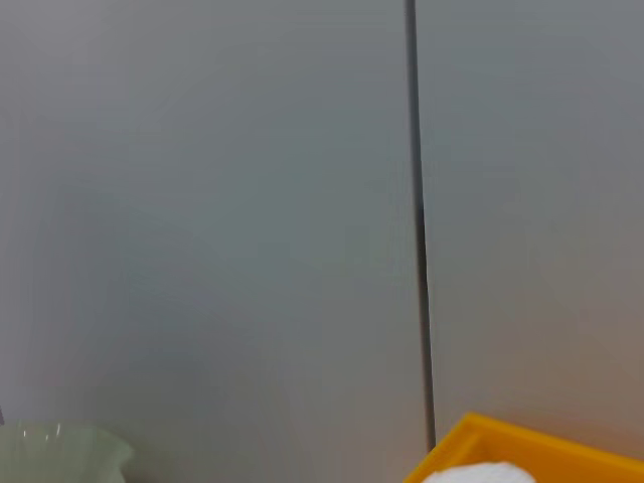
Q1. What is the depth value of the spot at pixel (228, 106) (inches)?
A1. Approximately 13.7 inches.

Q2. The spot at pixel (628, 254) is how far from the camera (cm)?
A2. 28.5 centimeters from the camera.

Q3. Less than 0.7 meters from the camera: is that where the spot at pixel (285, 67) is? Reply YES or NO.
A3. YES.

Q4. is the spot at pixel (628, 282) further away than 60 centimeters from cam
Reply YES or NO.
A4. NO.

